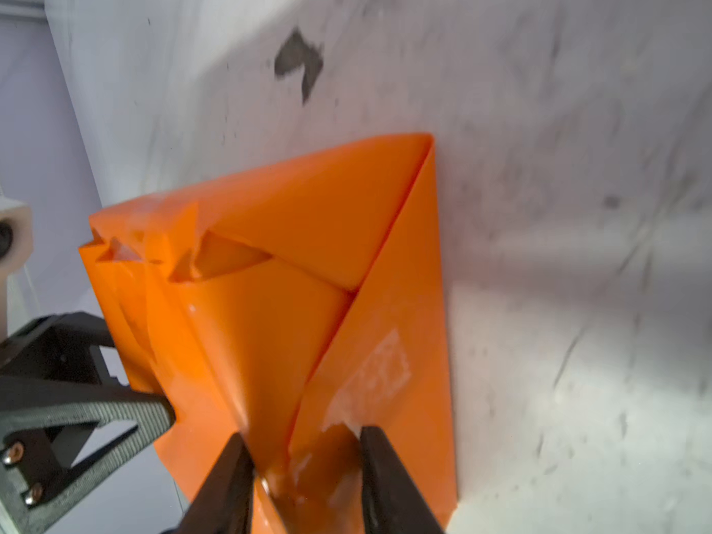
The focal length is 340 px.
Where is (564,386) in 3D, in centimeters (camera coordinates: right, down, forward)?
(6.0, 3.3, 11.5)

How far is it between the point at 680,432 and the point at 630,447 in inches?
0.49

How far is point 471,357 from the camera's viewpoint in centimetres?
13.3

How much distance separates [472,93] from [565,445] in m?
0.104

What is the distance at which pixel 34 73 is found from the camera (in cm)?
45.1

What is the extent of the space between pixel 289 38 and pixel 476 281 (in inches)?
4.77

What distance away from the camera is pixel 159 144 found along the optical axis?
269 mm

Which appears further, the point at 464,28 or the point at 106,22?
the point at 106,22

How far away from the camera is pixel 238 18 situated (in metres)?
0.161

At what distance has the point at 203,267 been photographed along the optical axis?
0.073 metres

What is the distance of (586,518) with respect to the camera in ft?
0.407

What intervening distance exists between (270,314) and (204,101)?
182 mm

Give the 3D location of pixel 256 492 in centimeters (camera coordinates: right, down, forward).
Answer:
(-2.5, 5.2, 8.6)

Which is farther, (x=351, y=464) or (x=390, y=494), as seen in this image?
(x=351, y=464)

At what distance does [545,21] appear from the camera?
0.297 ft

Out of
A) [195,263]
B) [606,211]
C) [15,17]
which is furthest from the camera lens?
[15,17]

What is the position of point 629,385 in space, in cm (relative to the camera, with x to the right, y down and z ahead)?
(7.0, 2.9, 10.5)

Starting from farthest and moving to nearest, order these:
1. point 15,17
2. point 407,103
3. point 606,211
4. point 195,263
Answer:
point 15,17, point 407,103, point 606,211, point 195,263

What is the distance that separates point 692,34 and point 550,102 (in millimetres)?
25

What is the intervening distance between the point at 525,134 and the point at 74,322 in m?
0.230

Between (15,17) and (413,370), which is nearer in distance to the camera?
(413,370)

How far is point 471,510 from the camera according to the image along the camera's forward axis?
0.155m

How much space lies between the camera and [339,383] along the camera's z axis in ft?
0.308
